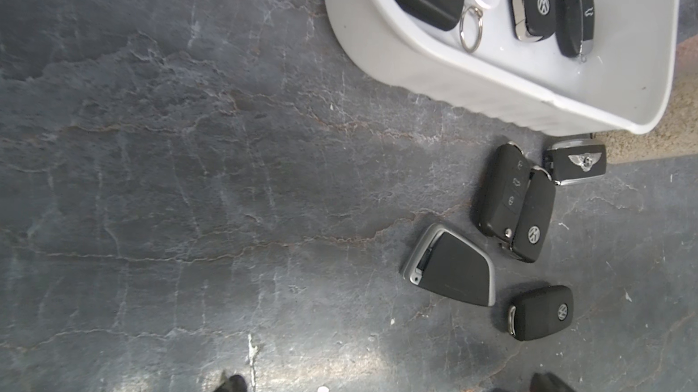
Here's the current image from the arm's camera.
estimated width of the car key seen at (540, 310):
4 centimetres.
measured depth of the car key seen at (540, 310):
23 centimetres.
